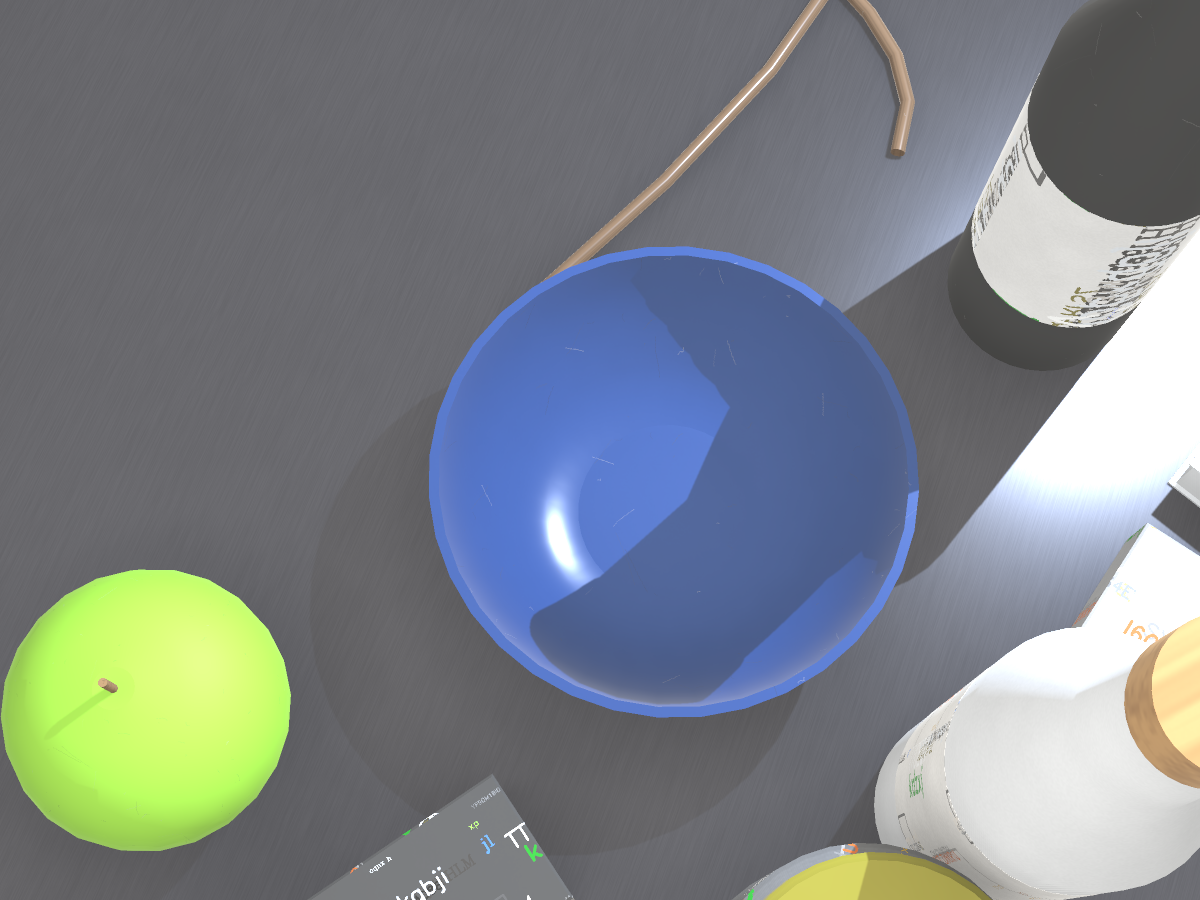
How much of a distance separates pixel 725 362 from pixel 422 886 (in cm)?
18.9

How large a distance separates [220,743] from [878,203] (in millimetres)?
282

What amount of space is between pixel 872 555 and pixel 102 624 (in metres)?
0.22

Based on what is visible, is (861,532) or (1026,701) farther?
(861,532)

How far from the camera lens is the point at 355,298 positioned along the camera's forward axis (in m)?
0.57

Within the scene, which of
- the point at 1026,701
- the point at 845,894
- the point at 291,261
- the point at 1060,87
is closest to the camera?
the point at 1026,701

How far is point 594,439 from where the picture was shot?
0.55m

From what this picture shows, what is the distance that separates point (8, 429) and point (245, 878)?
0.548 ft

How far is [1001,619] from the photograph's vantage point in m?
0.54

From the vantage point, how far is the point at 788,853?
0.52 meters

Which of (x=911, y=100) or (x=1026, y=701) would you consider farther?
(x=911, y=100)

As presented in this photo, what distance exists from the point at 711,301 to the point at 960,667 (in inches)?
5.47

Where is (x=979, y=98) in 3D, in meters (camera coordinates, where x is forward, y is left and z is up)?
(0.594, -0.132, 0.122)

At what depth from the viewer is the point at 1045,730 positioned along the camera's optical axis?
1.189ft

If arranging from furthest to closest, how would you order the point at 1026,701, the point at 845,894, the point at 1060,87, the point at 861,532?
the point at 861,532 > the point at 1060,87 > the point at 845,894 > the point at 1026,701

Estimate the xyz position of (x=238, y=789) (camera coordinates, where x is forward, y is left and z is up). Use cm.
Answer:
(47.8, 10.1, -9.5)

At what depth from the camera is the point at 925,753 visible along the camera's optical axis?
0.44 meters

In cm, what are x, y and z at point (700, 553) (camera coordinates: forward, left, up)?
(54.3, -3.2, -3.3)

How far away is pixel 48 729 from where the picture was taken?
0.46m

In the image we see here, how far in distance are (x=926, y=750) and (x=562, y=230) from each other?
22.7 centimetres

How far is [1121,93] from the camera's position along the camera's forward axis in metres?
0.42

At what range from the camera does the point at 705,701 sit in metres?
0.49
